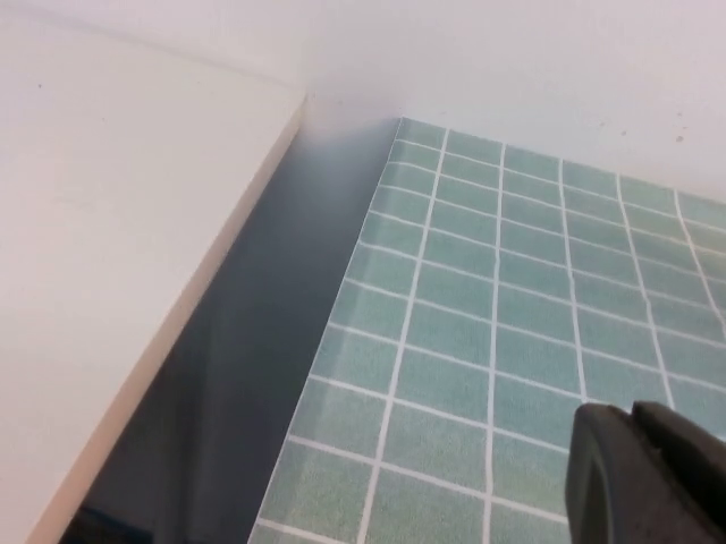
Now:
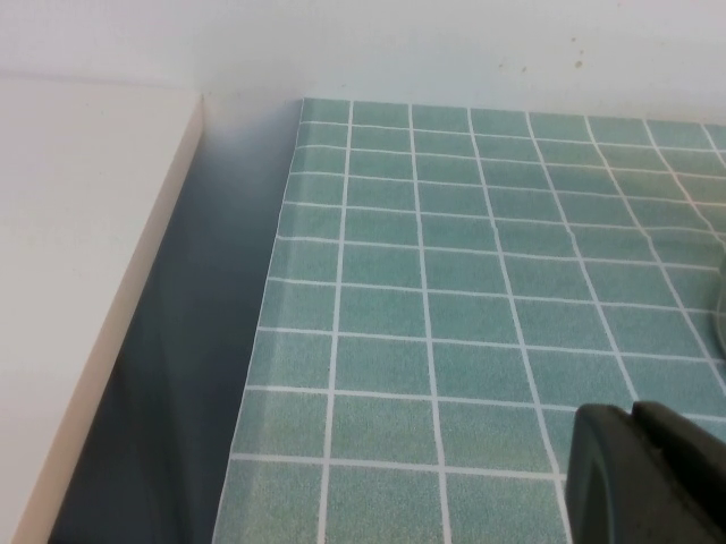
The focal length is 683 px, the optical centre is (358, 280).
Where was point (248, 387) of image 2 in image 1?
[312, 376]
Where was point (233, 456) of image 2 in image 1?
[289, 437]
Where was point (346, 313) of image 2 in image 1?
[415, 328]
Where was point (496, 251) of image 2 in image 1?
[570, 300]
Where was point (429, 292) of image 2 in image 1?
[498, 326]
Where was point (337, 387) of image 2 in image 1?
[397, 395]
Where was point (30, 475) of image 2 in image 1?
[97, 412]
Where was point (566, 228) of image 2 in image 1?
[642, 293]
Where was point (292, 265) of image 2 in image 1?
[369, 271]
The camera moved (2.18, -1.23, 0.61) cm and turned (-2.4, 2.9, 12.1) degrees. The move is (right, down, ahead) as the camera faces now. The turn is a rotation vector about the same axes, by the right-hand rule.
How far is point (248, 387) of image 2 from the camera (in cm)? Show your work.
Match in image 1: (312, 376)
Lens distortion: small
With the camera's turn undone = (312, 376) rotated by (2.4, -2.9, -12.1) degrees = (296, 359)
Disparity in x = 296 − 248 = 48 px
Pixels from centre = 296 − 358 = -62 px
Depth = (focal length × move right − pixels from centre × move ahead) ÷ disparity = (683 × 2.18 − (-62) × 0.61) ÷ 48 = (1488.94 − (-37.82)) ÷ 48 = 1526.76 ÷ 48 = 31.8 cm
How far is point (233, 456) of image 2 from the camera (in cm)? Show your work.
Match in image 1: (289, 437)
Lens distortion: small
With the camera's turn undone = (289, 437) rotated by (2.4, -2.9, -12.1) degrees = (286, 423)
Disparity in x = 286 − 233 = 53 px
Pixels from centre = 286 − 358 = -72 px
Depth = (focal length × move right − pixels from centre × move ahead) ÷ disparity = (683 × 2.18 − (-72) × 0.61) ÷ 53 = (1488.94 − (-43.92)) ÷ 53 = 1532.86 ÷ 53 = 28.9 cm
